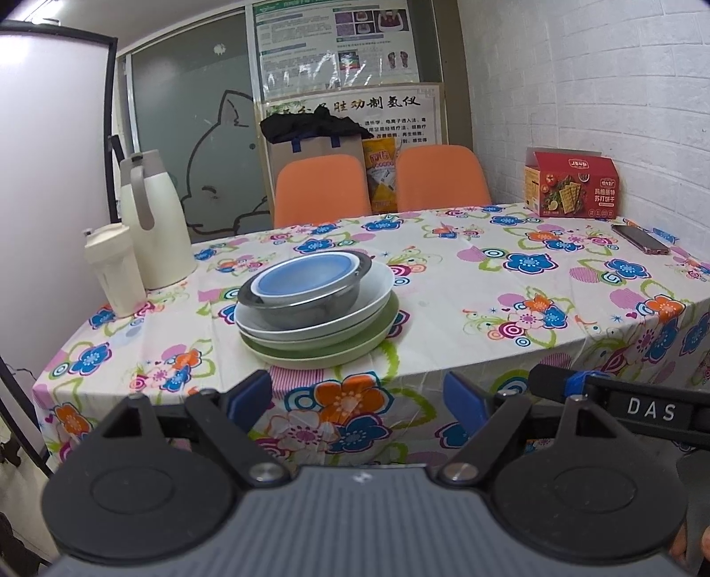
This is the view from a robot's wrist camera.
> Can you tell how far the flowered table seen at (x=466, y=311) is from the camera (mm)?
366 mm.
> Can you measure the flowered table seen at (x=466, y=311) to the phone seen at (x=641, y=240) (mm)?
Roughly 469 mm in a straight line.
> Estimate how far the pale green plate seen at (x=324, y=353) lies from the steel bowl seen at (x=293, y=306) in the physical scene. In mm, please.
About 51 mm.
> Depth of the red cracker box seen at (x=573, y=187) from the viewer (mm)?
I'd estimate 631 mm.
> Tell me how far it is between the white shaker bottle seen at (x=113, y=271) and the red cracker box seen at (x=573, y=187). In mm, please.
931 mm or so.
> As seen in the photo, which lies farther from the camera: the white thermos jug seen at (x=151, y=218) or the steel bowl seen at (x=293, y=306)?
The white thermos jug, by depth.
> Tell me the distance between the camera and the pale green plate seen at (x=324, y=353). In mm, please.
It's roughly 295 mm from the lens.
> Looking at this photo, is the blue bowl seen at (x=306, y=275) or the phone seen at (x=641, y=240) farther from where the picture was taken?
Looks like the phone.
